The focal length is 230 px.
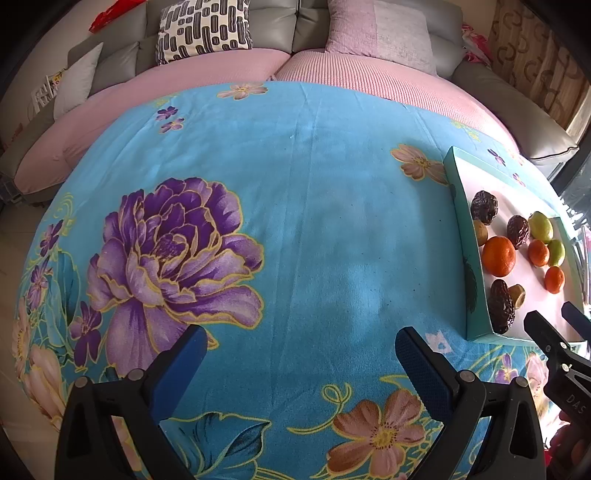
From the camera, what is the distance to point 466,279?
162mm

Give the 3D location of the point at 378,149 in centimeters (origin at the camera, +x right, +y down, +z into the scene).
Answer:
(9.7, -13.5, 24.1)

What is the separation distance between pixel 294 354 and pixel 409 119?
14.97 inches

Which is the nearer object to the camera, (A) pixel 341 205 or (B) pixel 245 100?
(A) pixel 341 205

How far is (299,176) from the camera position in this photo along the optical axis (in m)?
0.21

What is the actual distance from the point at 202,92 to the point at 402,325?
465mm

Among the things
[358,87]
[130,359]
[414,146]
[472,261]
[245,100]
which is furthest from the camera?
[358,87]

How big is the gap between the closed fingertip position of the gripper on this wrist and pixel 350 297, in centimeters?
4.4

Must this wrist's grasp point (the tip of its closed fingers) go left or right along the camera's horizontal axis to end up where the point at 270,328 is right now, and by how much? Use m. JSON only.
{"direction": "left", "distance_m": 0.019}

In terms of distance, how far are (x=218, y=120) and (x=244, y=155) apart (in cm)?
10.2

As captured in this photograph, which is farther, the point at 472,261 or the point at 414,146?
the point at 414,146

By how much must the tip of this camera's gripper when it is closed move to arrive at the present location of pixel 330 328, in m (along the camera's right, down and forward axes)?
(0.021, 0.010, 0.014)

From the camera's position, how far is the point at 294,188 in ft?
0.65

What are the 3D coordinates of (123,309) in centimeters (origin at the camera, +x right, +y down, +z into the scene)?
(-14.1, 3.9, 13.7)

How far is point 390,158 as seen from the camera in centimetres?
23.5

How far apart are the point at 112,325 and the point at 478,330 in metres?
0.29

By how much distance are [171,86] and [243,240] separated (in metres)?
0.55

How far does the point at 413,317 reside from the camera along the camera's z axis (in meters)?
0.15

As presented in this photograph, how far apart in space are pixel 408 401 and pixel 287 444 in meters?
0.09

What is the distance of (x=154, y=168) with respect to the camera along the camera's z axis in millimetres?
211

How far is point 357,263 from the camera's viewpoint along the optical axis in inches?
6.59

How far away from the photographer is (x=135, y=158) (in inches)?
8.60

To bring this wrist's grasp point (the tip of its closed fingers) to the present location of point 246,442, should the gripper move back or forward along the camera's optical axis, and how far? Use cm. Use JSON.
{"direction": "back", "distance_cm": 2.7}

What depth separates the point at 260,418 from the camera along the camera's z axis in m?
0.11

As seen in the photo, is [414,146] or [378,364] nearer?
[378,364]

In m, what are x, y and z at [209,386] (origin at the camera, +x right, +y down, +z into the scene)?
(-0.058, 0.080, 0.120)

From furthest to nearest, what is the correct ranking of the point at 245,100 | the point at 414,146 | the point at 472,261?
the point at 245,100, the point at 414,146, the point at 472,261
